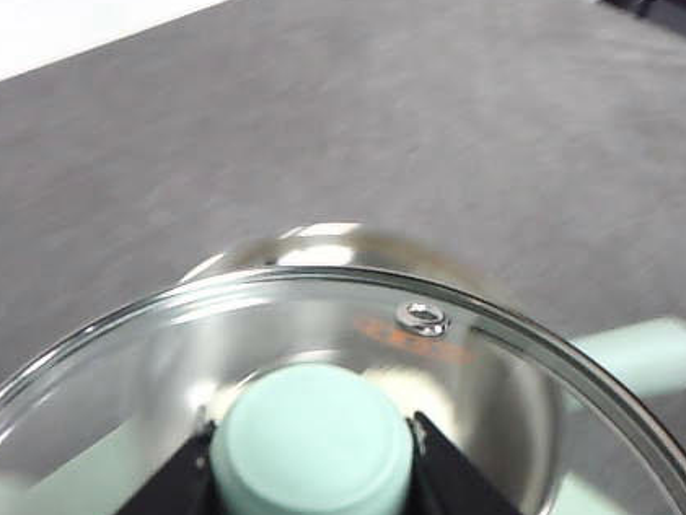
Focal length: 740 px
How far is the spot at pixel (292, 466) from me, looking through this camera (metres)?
0.104 m
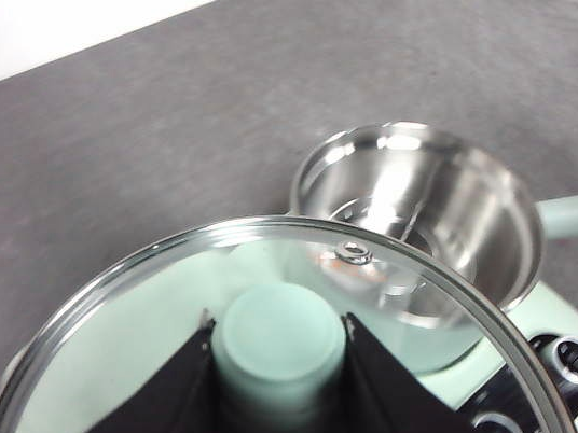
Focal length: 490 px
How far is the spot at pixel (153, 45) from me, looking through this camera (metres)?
0.613 m
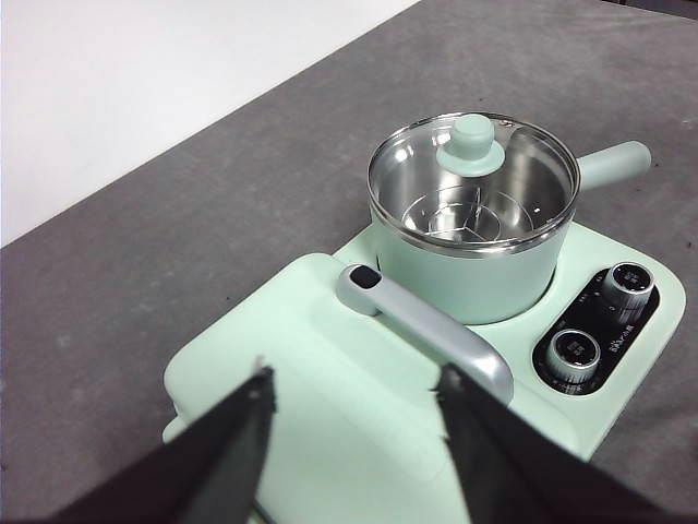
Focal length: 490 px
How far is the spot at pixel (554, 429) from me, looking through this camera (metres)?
0.303 m
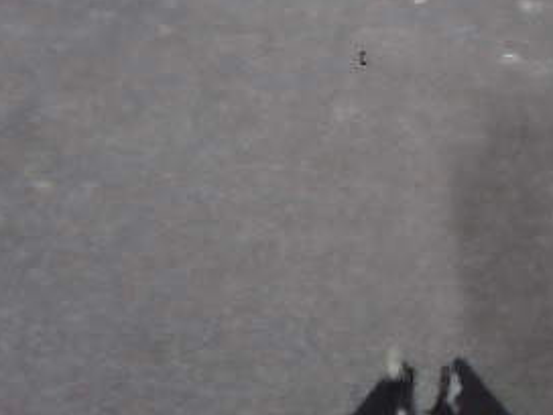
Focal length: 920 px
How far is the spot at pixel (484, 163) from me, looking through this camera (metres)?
0.374 m
